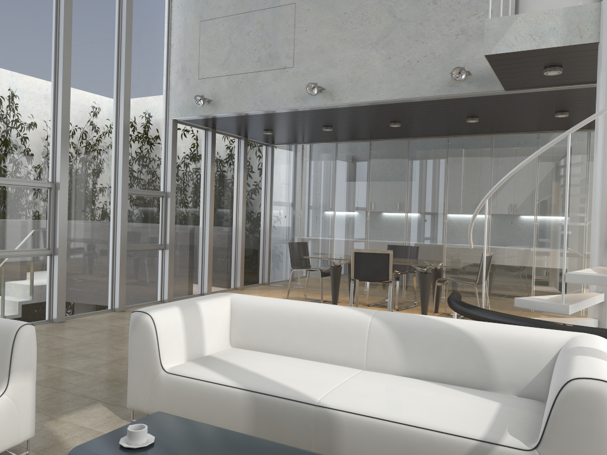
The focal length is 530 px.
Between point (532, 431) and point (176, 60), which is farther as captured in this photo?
point (176, 60)

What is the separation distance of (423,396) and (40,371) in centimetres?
312

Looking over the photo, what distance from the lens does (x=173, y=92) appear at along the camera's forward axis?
763 cm

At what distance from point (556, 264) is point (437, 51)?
387cm

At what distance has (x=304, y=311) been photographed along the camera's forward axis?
11.4 ft

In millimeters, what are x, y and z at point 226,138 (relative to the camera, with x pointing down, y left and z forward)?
(-1516, 1313, 8990)

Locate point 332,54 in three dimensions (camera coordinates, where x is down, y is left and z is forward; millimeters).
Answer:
(-2120, -359, 6427)

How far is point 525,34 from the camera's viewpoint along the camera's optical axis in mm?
4239

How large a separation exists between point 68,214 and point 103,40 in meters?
2.25

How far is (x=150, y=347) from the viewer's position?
3121 mm

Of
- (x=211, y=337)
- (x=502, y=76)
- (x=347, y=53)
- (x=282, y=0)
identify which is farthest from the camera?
(x=282, y=0)

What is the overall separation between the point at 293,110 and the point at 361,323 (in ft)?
13.5

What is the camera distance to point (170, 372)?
3080mm

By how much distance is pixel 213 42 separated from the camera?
23.9 ft

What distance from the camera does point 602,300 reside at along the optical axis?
3.88 metres

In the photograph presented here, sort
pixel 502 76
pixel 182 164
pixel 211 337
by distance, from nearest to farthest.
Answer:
pixel 211 337
pixel 502 76
pixel 182 164

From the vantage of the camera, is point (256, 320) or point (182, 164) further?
point (182, 164)

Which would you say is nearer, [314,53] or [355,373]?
[355,373]

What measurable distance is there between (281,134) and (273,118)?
52.4 inches

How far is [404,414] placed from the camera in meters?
2.47

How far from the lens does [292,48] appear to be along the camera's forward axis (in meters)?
6.69

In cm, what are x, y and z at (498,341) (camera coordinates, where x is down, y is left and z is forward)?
(63, -107, 289)

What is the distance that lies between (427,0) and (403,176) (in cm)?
344
